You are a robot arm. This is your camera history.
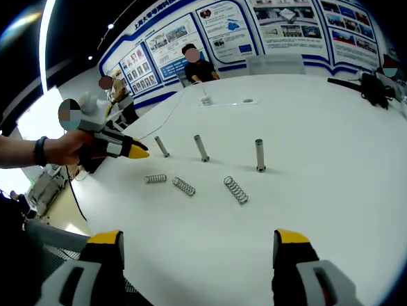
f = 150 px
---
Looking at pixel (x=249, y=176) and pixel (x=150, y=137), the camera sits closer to pixel (x=249, y=176).
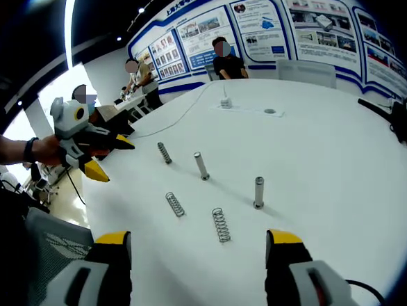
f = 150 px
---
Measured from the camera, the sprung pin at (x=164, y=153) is 0.336m away.
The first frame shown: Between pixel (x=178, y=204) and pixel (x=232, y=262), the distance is 0.133m.
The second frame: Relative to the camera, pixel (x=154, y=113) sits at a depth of 0.803m.
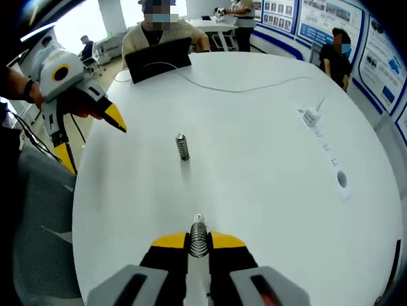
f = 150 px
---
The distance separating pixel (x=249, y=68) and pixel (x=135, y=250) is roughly 0.615m.
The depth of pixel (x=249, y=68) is 0.465m.
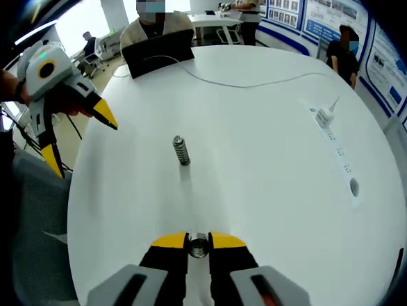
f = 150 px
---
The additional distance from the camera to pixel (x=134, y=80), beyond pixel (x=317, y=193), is 0.216m.
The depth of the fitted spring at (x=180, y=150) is 0.190m.
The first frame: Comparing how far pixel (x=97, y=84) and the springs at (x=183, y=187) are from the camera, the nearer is the springs at (x=183, y=187).
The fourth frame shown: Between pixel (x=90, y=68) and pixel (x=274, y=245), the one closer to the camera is pixel (x=274, y=245).
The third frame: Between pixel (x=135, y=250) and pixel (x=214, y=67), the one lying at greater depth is pixel (x=214, y=67).
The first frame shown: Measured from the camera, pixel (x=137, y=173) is 0.349m away.
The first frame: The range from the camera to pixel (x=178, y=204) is 0.232m.
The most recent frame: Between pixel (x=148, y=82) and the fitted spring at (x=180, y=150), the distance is 0.307m.
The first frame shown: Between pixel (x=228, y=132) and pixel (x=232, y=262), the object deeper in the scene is pixel (x=228, y=132).
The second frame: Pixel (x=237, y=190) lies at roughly 0.236m from the camera.
